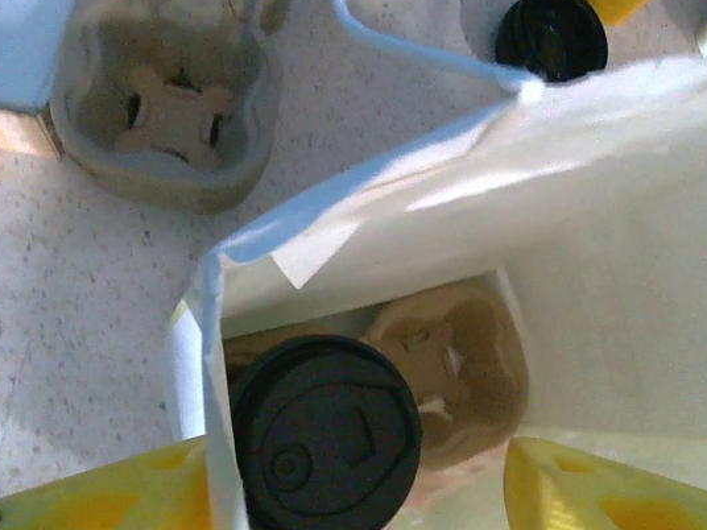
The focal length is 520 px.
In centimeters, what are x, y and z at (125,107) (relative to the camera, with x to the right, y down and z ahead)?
(-12.5, -8.6, 28.3)

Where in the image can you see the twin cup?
(322, 442)

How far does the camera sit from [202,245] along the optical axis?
0.327m

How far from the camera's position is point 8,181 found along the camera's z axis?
30.0 centimetres

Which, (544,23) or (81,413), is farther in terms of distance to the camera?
(544,23)

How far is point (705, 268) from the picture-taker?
0.210 metres

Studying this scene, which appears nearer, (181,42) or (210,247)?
(181,42)

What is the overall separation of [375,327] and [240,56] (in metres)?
0.176

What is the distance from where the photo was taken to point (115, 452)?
289mm

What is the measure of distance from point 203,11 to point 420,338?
23.1cm

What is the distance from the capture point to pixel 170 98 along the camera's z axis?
11.81 inches

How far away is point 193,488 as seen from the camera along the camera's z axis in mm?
73

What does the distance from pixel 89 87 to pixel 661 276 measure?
282 millimetres

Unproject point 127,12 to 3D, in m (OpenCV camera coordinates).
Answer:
(-0.116, -0.129, 0.265)

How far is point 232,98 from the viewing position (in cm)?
30.1

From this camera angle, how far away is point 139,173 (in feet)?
0.806

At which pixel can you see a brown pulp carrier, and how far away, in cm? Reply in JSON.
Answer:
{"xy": [461, 356], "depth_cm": 34.7}

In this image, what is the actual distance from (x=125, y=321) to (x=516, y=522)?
27.3cm

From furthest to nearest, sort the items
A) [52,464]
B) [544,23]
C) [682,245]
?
1. [544,23]
2. [52,464]
3. [682,245]
